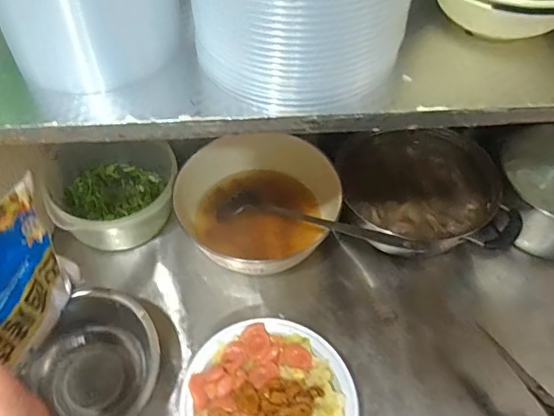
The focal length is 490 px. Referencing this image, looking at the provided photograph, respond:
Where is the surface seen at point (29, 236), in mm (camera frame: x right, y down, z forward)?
(-199, 23, 377)

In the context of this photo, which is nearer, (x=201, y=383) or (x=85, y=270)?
(x=201, y=383)

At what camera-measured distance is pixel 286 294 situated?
0.606 metres

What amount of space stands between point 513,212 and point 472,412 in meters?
0.233

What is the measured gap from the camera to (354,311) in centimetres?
59.1

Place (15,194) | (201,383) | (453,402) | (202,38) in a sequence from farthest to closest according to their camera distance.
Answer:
(453,402), (201,383), (202,38), (15,194)

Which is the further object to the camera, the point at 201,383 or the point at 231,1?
the point at 201,383

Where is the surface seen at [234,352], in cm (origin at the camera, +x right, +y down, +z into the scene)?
(-4.4, 14.8, 49.6)

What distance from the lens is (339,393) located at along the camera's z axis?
1.593 ft

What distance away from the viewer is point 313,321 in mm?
581

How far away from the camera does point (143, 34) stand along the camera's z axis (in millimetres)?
405

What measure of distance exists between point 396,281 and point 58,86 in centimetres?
44.1

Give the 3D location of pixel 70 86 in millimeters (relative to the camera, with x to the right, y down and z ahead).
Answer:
(-183, -107, 419)

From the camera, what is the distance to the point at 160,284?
63.5cm

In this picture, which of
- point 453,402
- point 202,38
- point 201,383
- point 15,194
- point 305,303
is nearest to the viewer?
point 15,194

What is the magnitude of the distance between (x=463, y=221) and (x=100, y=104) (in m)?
0.458

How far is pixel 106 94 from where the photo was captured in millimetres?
440

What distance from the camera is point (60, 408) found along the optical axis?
0.490 meters

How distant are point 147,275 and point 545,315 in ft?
1.584

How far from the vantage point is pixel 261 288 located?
1.985ft

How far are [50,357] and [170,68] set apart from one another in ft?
1.095

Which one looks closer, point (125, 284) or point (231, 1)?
point (231, 1)

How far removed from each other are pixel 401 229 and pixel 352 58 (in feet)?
0.884
